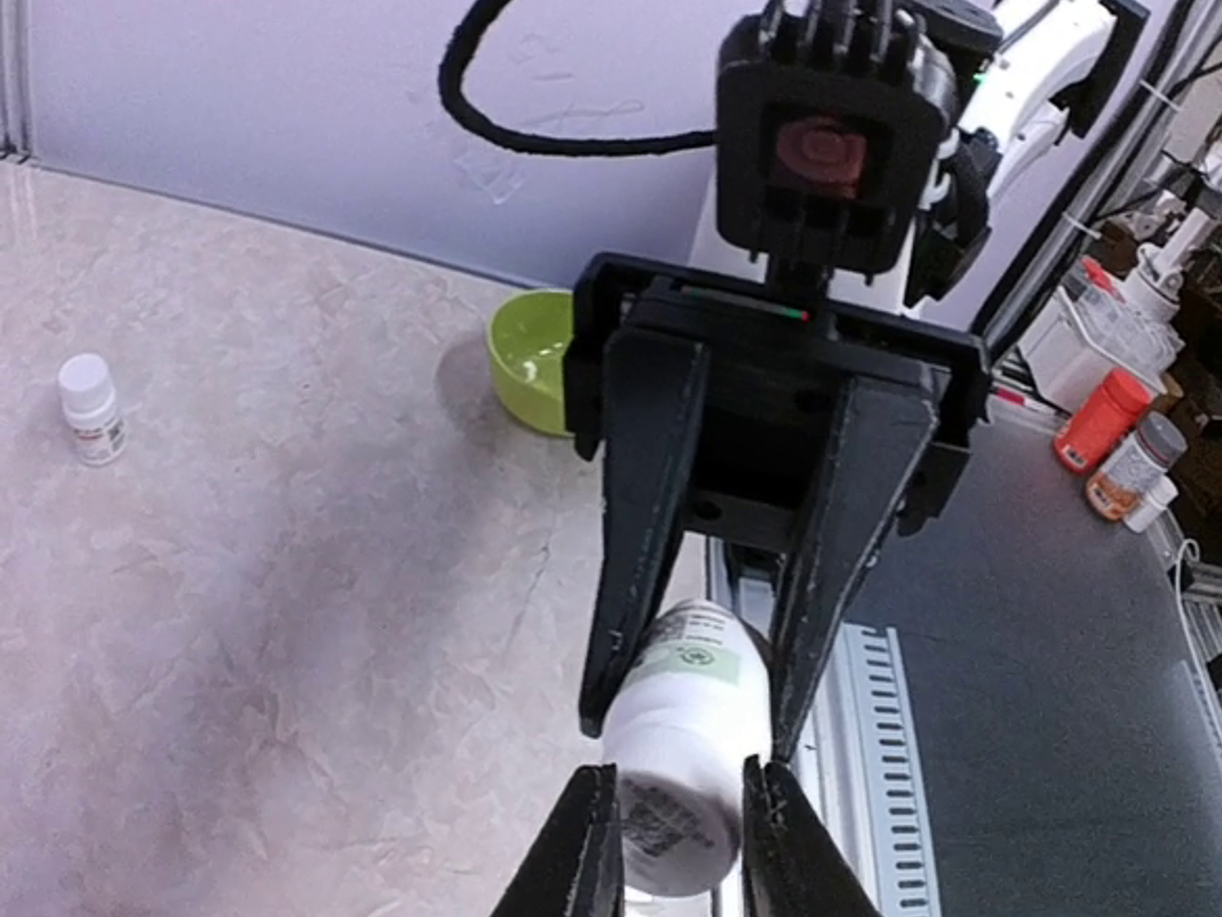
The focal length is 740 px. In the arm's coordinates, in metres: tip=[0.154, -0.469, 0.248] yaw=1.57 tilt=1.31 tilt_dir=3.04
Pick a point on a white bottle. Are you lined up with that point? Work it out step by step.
White bottle: at (690, 717)
Spot straight below the gripper: below the image
Gap right in the image ≈ 0.002 m
Gap up in the image ≈ 0.012 m
Image right, in the arm's axes = (cos(yaw), sin(yaw)) = (cos(1.57), sin(1.57)) = (0.001, 1.000)
Image up, in the arm's axes = (-sin(yaw), cos(yaw)) = (-1.000, 0.001)
Move = gap right × image right + gap up × image up = 0.002 × (0.001, 1.000) + 0.012 × (-1.000, 0.001) = (-0.012, 0.002) m
Target = tip + move = (0.154, -0.469) + (-0.012, 0.002) = (0.142, -0.467) m
Distance to move = √((-0.012)² + 0.002²) = 0.012 m
Lined up (within 0.02 m)? 0.012 < 0.02, so yes
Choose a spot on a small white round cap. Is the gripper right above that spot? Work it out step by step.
Small white round cap: at (86, 374)
Spot straight below the gripper: below the image
Gap right in the image ≈ -0.260 m
Gap up in the image ≈ 0.209 m
Image right, in the arm's axes = (cos(yaw), sin(yaw)) = (cos(1.57), sin(1.57)) = (0.001, 1.000)
Image up, in the arm's axes = (-sin(yaw), cos(yaw)) = (-1.000, 0.001)
Move = gap right × image right + gap up × image up = -0.260 × (0.001, 1.000) + 0.209 × (-1.000, 0.001) = (-0.209, -0.260) m
Target = tip + move = (0.154, -0.469) + (-0.209, -0.260) = (-0.055, -0.729) m
Distance to move = √((-0.209)² + (-0.260)²) = 0.334 m
Lined up (within 0.02 m)? 0.334 ≥ 0.02, so no
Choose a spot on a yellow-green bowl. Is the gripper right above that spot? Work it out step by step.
Yellow-green bowl: at (531, 326)
Spot straight below the gripper: below the image
Gap right in the image ≈ -0.027 m
Gap up in the image ≈ 0.377 m
Image right, in the arm's axes = (cos(yaw), sin(yaw)) = (cos(1.57), sin(1.57)) = (0.001, 1.000)
Image up, in the arm's axes = (-sin(yaw), cos(yaw)) = (-1.000, 0.001)
Move = gap right × image right + gap up × image up = -0.027 × (0.001, 1.000) + 0.377 × (-1.000, 0.001) = (-0.377, -0.027) m
Target = tip + move = (0.154, -0.469) + (-0.377, -0.027) = (-0.223, -0.496) m
Distance to move = √((-0.377)² + (-0.027)²) = 0.378 m
Lined up (within 0.02 m)? 0.378 ≥ 0.02, so no
